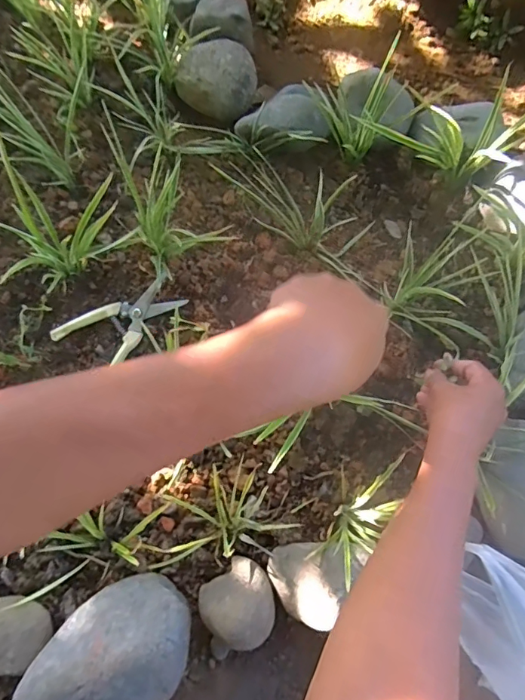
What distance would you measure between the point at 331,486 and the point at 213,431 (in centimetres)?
36.5

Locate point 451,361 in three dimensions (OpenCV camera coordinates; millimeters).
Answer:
(205, 13, 503)

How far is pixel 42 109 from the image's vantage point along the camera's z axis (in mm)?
740

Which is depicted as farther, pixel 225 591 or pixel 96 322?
pixel 96 322

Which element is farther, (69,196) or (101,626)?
(69,196)

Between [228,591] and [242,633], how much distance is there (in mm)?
43

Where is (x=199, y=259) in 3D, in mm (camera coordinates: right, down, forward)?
(-87, -126, 644)

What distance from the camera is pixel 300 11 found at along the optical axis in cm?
79.9

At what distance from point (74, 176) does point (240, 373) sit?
577 millimetres

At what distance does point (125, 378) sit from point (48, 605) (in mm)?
458

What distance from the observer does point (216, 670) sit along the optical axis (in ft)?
1.746

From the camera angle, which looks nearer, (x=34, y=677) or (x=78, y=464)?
(x=78, y=464)

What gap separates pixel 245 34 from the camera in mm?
699

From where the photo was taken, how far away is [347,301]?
282mm

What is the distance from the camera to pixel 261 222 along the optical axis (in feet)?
2.187

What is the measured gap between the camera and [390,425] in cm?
57.2

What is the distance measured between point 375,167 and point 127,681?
70.7cm

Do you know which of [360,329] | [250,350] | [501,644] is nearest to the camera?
[250,350]

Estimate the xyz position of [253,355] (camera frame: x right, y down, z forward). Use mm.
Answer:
(-5, 3, 242)

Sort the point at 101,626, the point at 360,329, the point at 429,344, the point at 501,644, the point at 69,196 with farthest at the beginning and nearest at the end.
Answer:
1. the point at 69,196
2. the point at 429,344
3. the point at 101,626
4. the point at 501,644
5. the point at 360,329

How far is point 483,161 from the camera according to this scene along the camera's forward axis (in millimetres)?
628

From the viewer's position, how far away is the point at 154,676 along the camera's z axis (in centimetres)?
44.9

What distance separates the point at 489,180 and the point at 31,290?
65.9 cm
